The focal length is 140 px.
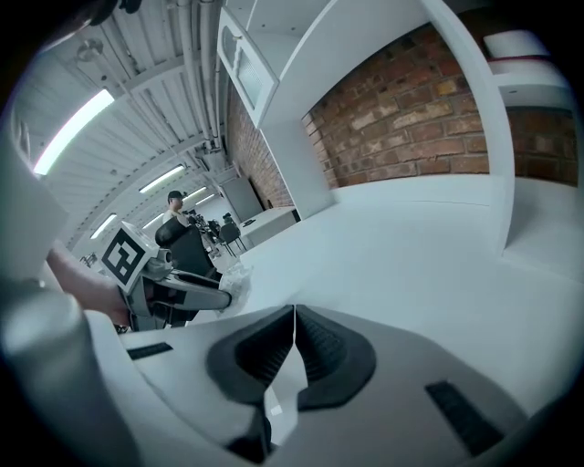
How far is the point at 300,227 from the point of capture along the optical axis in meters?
0.627

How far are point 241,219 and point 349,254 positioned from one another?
2515mm

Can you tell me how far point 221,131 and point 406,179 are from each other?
344.6cm

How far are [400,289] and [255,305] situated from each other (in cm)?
27.5

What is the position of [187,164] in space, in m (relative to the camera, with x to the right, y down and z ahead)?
(-2.830, -1.937, 2.900)

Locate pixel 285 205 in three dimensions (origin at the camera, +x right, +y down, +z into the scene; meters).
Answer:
(-0.114, -0.396, 1.694)

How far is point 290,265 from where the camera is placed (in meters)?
0.368

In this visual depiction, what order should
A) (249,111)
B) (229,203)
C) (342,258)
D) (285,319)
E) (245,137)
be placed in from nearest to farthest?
(285,319)
(342,258)
(249,111)
(245,137)
(229,203)

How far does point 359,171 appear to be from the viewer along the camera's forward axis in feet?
1.948

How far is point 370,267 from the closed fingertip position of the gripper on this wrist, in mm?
199

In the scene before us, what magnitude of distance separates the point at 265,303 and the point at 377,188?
0.564 m

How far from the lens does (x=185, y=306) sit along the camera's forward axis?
0.151 meters

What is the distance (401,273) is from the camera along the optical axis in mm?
193

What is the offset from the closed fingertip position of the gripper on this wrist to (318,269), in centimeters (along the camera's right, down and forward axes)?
(6.2, 1.8, 19.7)

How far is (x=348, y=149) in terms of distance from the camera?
0.573 meters

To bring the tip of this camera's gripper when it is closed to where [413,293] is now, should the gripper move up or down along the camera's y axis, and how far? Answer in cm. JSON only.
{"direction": "down", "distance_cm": 2.6}

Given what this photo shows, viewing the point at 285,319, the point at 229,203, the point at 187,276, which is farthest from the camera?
the point at 229,203

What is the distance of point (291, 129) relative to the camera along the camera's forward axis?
1.955 ft

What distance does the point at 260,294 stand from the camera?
12.12 inches

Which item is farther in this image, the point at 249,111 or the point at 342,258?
the point at 249,111

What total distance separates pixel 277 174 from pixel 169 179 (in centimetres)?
383.6

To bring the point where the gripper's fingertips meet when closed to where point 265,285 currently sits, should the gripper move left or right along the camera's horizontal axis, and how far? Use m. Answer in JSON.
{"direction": "left", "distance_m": 0.067}

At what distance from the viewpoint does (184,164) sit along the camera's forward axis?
281.0 cm

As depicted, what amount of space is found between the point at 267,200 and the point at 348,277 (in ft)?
7.180

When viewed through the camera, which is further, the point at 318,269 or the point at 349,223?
the point at 349,223

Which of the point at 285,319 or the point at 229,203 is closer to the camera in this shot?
the point at 285,319

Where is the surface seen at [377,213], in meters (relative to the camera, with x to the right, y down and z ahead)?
(0.276, -0.079, 0.421)
